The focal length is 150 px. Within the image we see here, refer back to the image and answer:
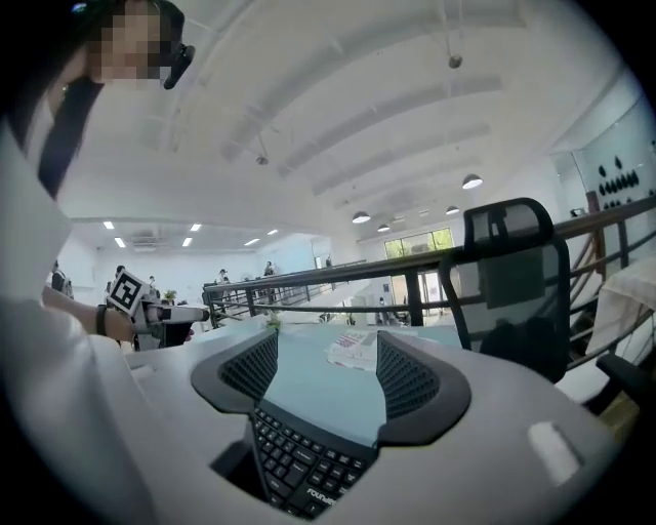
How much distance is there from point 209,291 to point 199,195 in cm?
186.4

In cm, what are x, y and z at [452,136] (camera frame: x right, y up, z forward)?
(277.6, 269.5, 239.5)

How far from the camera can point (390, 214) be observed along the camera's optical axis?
18.319 feet

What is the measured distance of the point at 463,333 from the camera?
0.371m

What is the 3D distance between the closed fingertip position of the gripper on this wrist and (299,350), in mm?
507

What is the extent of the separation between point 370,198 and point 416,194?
61.04 inches

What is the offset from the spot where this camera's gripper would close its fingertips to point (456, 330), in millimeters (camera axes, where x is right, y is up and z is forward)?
(425, -191, 288)

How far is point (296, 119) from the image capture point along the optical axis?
2.106 meters

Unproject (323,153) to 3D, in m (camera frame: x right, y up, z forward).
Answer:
(-0.130, 2.330, 3.117)

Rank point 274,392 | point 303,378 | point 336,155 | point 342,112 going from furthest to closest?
point 336,155
point 342,112
point 303,378
point 274,392

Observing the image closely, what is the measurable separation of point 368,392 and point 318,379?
0.137 meters

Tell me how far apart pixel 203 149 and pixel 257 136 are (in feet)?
3.344

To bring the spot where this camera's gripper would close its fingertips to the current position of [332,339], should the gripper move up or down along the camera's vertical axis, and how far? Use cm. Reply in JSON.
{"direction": "down", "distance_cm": 27.1}

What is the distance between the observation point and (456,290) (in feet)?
1.375

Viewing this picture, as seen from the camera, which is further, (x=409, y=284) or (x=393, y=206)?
(x=393, y=206)

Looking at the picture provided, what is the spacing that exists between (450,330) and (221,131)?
3.452 metres

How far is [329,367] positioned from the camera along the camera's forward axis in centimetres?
38.7

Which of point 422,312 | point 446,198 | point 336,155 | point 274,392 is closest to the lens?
point 274,392

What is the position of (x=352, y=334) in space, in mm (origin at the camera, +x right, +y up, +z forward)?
(80, -273, 502)

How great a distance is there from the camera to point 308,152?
2.983m

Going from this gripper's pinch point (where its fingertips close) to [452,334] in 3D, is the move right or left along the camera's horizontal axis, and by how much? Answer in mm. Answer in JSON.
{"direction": "right", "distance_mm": 397}

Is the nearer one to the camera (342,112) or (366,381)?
(366,381)

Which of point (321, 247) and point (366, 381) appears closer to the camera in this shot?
point (366, 381)

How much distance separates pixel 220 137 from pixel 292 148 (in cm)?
138.5

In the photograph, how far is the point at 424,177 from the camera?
3.785 meters

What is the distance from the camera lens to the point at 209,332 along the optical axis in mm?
737

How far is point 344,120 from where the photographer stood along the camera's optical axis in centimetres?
233.5
